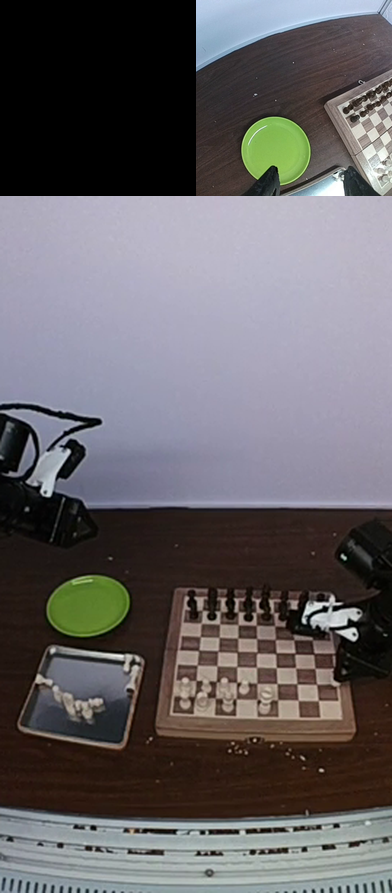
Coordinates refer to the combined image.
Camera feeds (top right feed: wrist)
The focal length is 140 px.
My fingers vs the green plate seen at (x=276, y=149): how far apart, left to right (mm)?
78 to the left
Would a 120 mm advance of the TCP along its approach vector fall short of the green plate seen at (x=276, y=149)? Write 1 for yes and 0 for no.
1
